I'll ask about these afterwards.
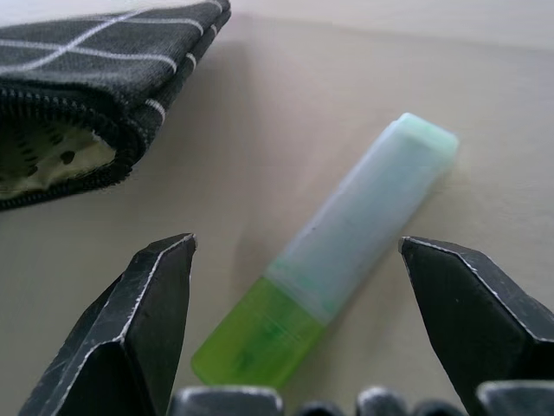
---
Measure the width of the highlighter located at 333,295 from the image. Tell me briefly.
Something like 0.025m.

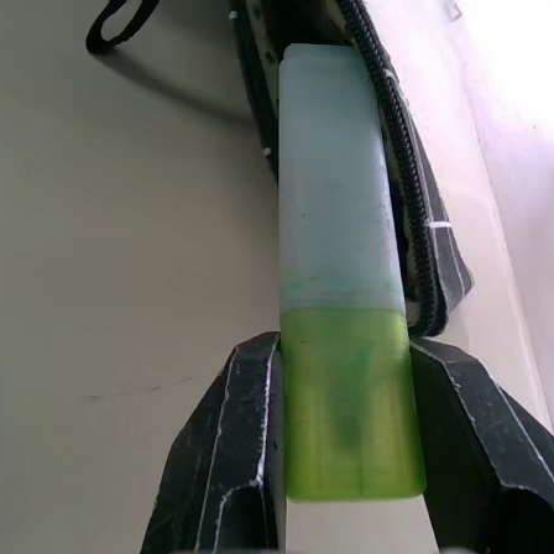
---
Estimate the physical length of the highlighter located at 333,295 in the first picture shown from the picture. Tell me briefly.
Estimated 0.110m.

